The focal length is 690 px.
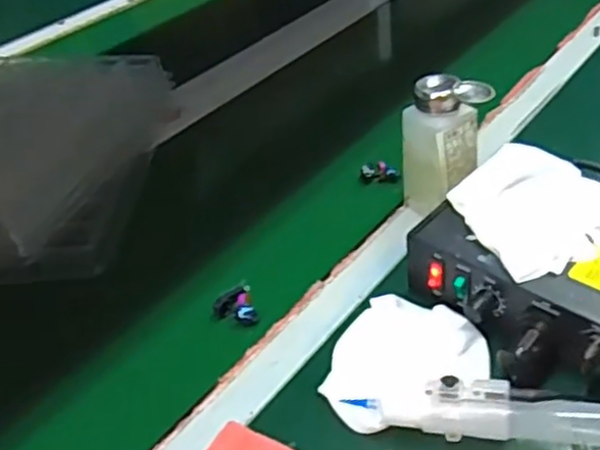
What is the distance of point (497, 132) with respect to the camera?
2.387 feet

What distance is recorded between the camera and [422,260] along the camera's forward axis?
525mm

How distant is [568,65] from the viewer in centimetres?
82.1

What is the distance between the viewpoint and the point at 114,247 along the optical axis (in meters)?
0.667

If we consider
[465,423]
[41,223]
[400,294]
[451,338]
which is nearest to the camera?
[465,423]

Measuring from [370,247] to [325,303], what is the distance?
77 millimetres

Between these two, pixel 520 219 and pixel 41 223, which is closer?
pixel 520 219

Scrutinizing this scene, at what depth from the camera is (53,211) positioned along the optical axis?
2.042ft

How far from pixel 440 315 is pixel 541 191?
0.133 m

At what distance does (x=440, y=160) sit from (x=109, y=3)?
0.782 metres

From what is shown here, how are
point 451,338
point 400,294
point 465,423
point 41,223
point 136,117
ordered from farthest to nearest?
point 136,117 > point 41,223 > point 400,294 > point 451,338 > point 465,423

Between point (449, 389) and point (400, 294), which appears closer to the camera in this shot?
point (449, 389)

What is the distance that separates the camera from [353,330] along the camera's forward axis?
51.5cm

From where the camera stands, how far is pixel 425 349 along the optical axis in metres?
0.489

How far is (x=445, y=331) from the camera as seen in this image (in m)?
0.494

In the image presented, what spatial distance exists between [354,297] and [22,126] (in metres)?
0.362

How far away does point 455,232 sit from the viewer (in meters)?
0.519

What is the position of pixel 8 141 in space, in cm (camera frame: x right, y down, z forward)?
(-26.4, -7.6, 66.8)

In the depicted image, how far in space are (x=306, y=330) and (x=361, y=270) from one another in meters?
0.075

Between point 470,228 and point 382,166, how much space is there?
7.55 inches

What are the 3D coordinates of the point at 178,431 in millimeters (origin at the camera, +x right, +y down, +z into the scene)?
(-83, 143, 488)

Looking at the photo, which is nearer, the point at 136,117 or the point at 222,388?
the point at 222,388

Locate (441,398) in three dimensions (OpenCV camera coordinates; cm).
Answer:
(9.0, 11.1, 43.0)
